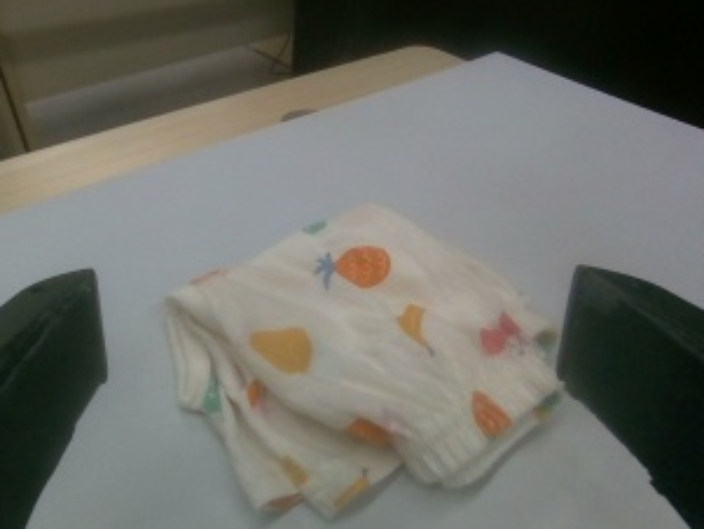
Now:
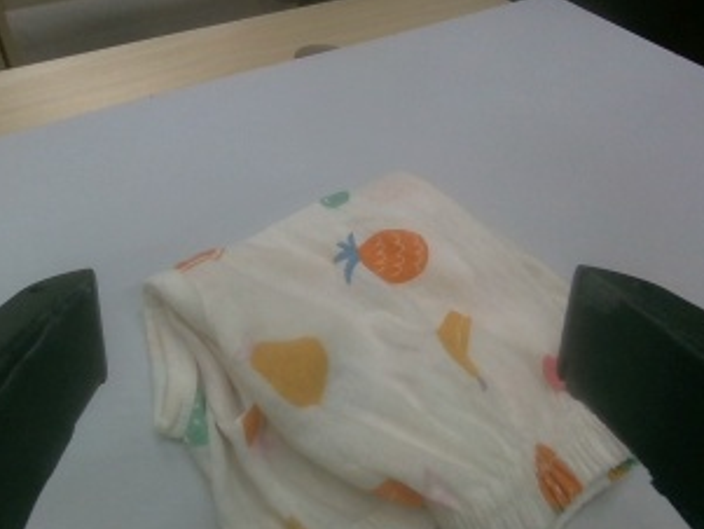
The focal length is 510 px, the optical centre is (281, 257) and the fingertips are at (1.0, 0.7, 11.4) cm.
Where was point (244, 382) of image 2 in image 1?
[246, 360]
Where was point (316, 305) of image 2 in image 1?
[301, 305]
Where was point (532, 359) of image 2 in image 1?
[472, 333]
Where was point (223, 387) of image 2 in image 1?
[230, 368]
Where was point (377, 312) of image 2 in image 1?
[350, 308]
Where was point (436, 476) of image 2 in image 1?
[392, 413]
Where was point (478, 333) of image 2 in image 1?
[429, 318]
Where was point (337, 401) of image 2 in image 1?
[319, 371]
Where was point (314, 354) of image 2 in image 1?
[300, 339]
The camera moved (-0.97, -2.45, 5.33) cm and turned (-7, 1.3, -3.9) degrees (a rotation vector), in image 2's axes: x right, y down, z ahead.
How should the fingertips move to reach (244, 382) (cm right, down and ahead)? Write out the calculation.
Match in image 1: (246, 360)
Lens distortion: small
Corrected for the turn = (246, 360) rotated by (7, -1.3, 3.9) degrees = (230, 294)
Disparity in y = 294 - 382 = -88 px
Pixels from centre = 294 - 257 = 37 px
Depth = (focal length * move down - pixels from centre * move ahead) / disparity = (510 * (-2.45) - 37 * 5.33) / (-88) = (-1249.5 - 197.21) / (-88) = -1446.71 / (-88) = 16.4 cm
Right of the camera = (x - centre x) * depth / focal length = (244 - 281) * 16.4 / 510 = -1.2 cm
Down from the camera = (y - centre y) * depth / focal length = (382 - 257) * 16.4 / 510 = 4.0 cm
Offset = (right, down, depth) - fingertips = (-1.2, 4.0, 16.4) - (1.0, 0.7, 11.4) = (-2.2, 3.3, 5.0) cm
Would closing now pinch that exact spot? no
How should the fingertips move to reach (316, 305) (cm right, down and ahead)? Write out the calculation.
Match in image 1: (301, 305)
Lens distortion: small
Corrected for the turn = (301, 305) rotated by (7, -1.3, 3.9) degrees = (288, 243)
Disparity in y = 243 - 305 = -62 px
Pixels from centre = 243 - 257 = -14 px
Depth = (focal length * move down - pixels from centre * move ahead) / disparity = (510 * (-2.45) - (-14) * 5.33) / (-62) = (-1249.5 - (-74.62)) / (-62) = -1174.88 / (-62) = 18.9 cm
Right of the camera = (x - centre x) * depth / focal length = (316 - 281) * 18.9 / 510 = 1.3 cm
Down from the camera = (y - centre y) * depth / focal length = (305 - 257) * 18.9 / 510 = 1.8 cm
Offset = (right, down, depth) - fingertips = (1.3, 1.8, 18.9) - (1.0, 0.7, 11.4) = (0.3, 1.1, 7.5) cm
Would closing now pinch that exact spot? no
